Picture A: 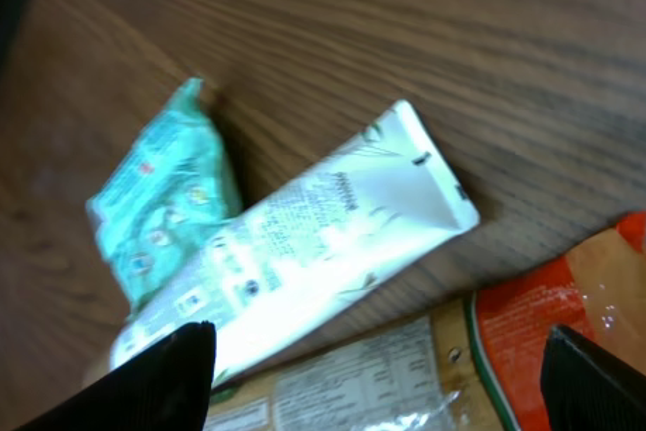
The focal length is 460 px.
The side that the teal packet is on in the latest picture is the left.
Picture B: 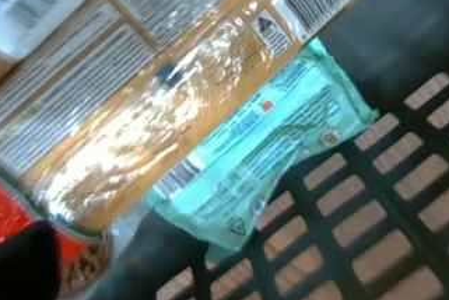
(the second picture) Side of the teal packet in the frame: right.
